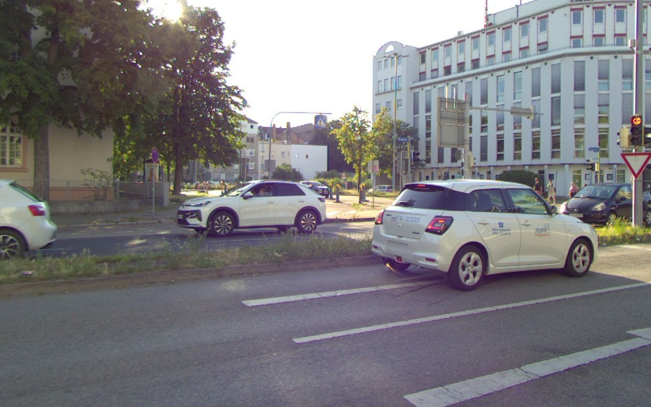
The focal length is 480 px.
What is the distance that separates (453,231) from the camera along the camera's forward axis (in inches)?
255

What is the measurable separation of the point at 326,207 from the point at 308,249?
6.48 meters

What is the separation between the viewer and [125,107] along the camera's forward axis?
1904 cm

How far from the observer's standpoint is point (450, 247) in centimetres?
643

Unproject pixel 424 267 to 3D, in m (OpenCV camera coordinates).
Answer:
(1.58, 0.99, 7.78)

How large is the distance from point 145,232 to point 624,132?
187 ft

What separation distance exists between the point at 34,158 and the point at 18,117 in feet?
5.56

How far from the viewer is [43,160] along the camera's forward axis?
65.7 ft

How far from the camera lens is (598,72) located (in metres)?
52.6

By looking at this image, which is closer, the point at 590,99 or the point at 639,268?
the point at 639,268

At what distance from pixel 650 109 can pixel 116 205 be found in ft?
182

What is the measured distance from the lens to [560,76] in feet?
176

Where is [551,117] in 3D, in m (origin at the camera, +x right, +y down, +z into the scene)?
(26.00, -9.52, 54.88)

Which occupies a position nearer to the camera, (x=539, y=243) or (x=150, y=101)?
(x=539, y=243)

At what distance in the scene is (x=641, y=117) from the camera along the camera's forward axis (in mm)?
52487

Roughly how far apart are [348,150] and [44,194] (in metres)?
47.9

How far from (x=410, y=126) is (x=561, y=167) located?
68.1 ft

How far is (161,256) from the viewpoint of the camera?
25.0ft

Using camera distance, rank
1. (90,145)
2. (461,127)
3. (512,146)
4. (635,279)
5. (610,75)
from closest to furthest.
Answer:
(635,279), (90,145), (461,127), (610,75), (512,146)

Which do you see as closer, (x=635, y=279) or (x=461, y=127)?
(x=635, y=279)

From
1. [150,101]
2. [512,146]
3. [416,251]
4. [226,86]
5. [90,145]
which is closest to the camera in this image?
[416,251]

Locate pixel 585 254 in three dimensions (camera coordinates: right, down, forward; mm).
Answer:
(4226, 789, 7874)

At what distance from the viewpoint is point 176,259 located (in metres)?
7.09
